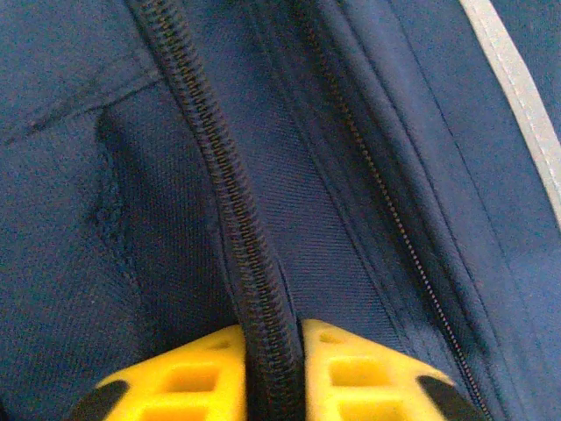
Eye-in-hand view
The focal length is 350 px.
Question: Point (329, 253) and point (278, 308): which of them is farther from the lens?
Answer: point (329, 253)

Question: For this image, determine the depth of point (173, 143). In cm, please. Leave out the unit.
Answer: 9.3

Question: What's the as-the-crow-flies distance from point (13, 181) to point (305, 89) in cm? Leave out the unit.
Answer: 8.1

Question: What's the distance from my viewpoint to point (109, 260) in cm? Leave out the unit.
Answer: 9.0

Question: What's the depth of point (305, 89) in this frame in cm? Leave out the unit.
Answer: 9.8

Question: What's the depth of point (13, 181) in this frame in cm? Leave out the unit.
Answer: 8.7

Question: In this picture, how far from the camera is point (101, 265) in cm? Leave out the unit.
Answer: 8.9

